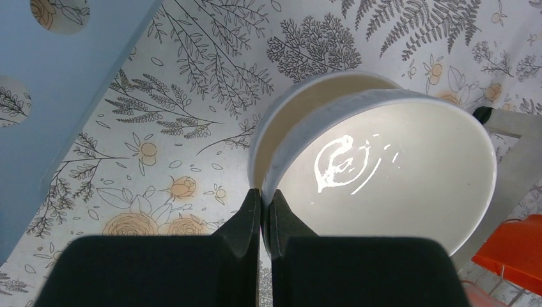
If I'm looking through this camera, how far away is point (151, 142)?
Maybe 19.7 cm.
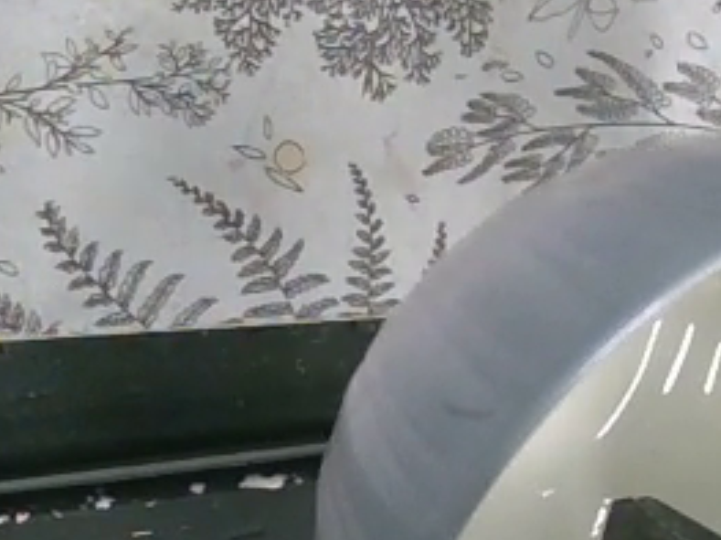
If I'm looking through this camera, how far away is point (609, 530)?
Maybe 15.0 cm.
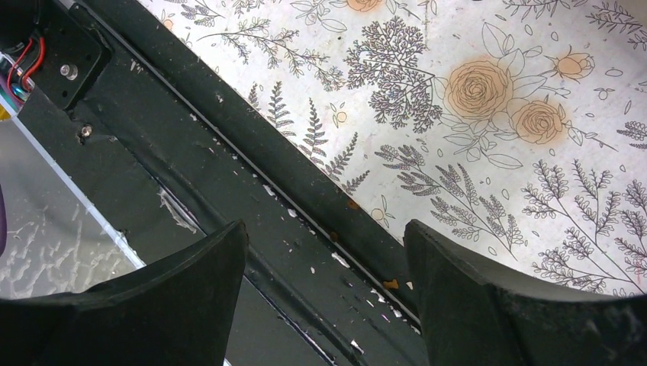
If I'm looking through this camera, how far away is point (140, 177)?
Maybe 27.4 cm.
